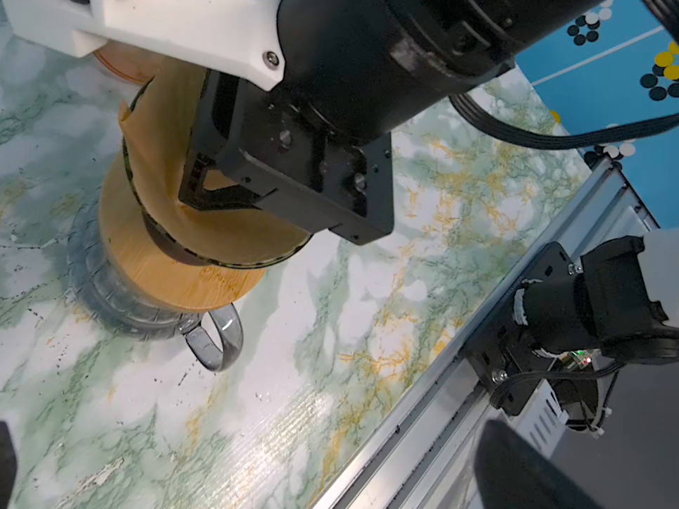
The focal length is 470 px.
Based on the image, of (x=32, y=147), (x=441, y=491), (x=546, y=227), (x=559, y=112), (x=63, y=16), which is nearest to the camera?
(x=63, y=16)

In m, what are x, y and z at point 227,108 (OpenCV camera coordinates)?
(-0.038, -0.047, 0.153)

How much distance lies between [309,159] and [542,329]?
1.345 ft

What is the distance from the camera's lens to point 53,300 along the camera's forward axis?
0.287 meters

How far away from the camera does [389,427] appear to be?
0.418 meters

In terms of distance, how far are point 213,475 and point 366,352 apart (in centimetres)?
15.3

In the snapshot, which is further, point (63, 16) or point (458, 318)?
point (458, 318)

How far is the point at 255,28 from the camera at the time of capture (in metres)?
0.139

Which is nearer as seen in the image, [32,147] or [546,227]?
[32,147]

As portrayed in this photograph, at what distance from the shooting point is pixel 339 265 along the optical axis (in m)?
0.428

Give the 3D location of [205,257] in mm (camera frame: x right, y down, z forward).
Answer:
(-53, 1, 182)

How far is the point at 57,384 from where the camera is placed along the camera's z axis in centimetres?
28.0

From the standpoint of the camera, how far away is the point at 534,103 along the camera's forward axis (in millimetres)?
675

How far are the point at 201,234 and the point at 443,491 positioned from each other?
33.0cm

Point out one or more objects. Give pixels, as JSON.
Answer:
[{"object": "clear mug", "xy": [122, 294]}]

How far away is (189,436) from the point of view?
0.323m

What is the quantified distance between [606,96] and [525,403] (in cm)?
42.6

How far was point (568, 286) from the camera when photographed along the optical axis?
0.487 meters
